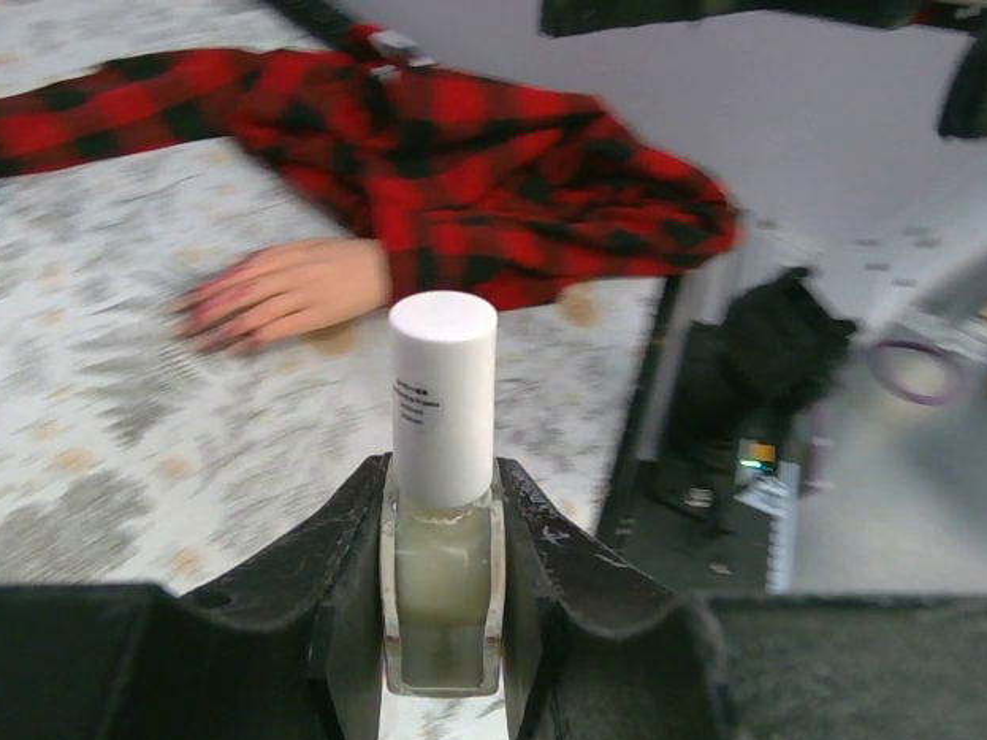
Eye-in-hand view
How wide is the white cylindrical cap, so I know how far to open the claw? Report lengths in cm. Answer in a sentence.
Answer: I'd estimate 1.5 cm.
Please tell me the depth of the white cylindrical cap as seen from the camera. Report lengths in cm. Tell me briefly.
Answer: About 9.7 cm from the camera.
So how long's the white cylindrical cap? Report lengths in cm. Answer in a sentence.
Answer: I'd say 3.3 cm.
